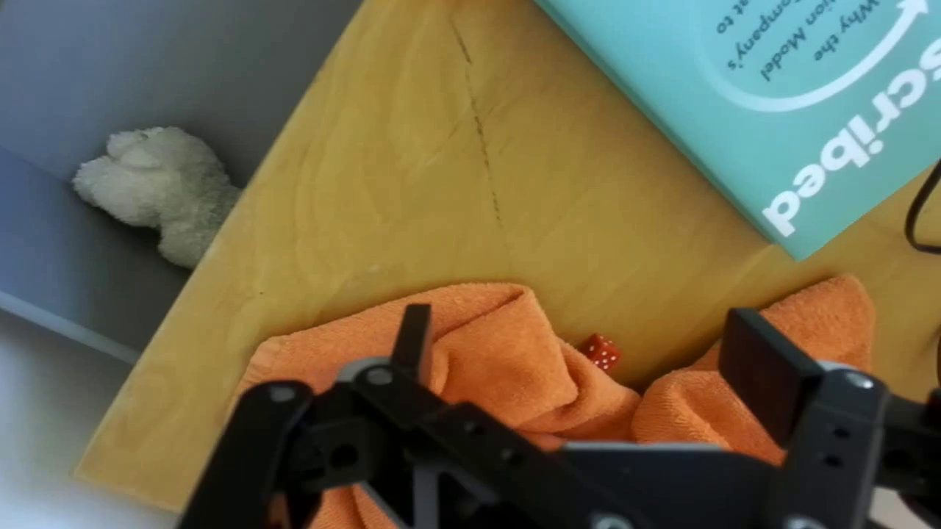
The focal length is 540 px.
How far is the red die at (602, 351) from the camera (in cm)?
33.0
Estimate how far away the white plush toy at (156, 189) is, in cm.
43.1
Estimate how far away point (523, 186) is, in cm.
28.6
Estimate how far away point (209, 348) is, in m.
0.301
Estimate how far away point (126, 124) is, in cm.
45.6
